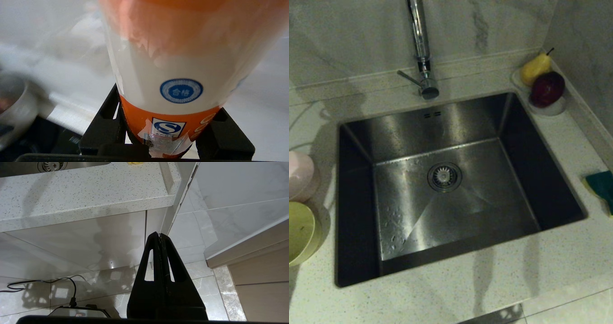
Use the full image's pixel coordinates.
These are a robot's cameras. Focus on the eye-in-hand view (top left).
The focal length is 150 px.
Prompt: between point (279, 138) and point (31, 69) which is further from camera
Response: point (31, 69)

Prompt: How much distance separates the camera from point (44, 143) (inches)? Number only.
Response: 17.3

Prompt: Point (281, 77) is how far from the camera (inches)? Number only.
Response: 7.9

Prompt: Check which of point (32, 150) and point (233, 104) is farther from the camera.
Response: point (32, 150)

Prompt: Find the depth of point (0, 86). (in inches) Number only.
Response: 18.2

